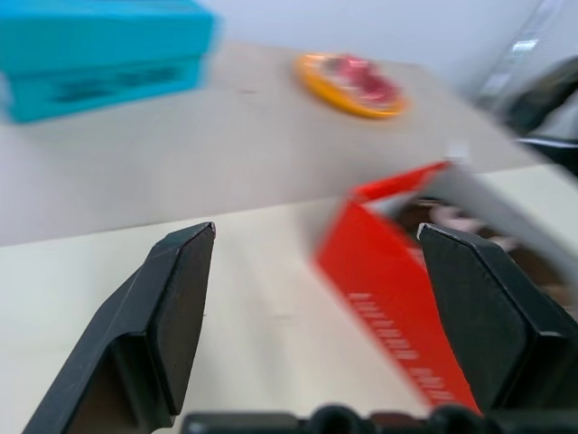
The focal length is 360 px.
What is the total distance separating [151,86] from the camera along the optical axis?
0.378 m

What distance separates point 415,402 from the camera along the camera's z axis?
0.231 meters

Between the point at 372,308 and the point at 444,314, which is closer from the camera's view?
the point at 444,314

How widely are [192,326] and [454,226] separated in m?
0.254

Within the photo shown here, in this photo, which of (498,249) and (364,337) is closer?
(498,249)

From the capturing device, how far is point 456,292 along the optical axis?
8.3 cm

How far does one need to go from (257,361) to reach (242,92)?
355 millimetres

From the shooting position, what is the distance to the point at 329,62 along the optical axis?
0.552 meters

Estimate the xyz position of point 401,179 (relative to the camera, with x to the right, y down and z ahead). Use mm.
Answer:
(86, -31, 274)

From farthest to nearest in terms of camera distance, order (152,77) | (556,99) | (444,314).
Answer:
(556,99) > (152,77) > (444,314)

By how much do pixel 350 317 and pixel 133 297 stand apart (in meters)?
0.222

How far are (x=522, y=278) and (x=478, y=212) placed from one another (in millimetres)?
249

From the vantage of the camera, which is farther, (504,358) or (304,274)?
(304,274)

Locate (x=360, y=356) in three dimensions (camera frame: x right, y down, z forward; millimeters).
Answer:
(49, 94, 245)

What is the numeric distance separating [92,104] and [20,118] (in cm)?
6.2

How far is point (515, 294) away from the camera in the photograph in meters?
0.066

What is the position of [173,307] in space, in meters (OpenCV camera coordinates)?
(-0.022, 0.017, 0.068)

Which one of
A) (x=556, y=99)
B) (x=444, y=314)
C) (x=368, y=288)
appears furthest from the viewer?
(x=556, y=99)

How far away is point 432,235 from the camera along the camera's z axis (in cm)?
9.9

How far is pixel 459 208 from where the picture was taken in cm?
29.5

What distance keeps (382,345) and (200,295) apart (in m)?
0.204

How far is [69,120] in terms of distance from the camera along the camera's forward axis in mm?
331

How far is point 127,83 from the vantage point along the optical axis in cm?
35.3
